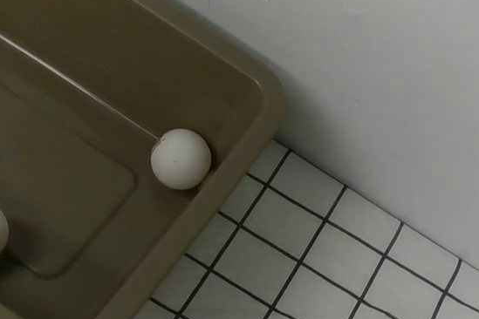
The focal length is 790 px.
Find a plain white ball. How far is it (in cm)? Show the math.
Position in the image: (179, 154)
Edge pixels: (162, 182), (199, 136)
Size in the image = sqrt((199 - 162)^2 + (182 - 136)^2) = 59 px
True size: about 3.9 cm
Distance = focal length * true size / size in the image = 790 * 3.9 / 59 = 52.2 cm
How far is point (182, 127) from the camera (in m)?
0.545
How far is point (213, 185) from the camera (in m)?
0.444
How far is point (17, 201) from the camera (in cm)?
51.5
